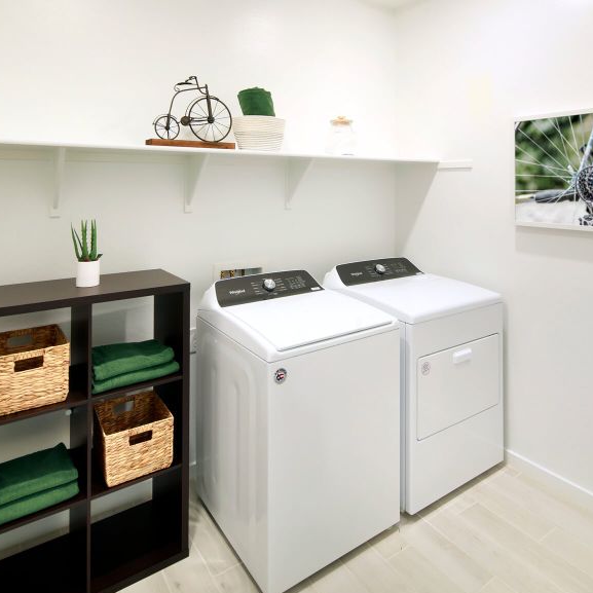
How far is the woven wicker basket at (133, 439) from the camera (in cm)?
173.1
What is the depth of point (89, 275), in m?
1.642
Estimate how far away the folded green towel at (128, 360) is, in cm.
170.1
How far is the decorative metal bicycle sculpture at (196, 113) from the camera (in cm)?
208.2
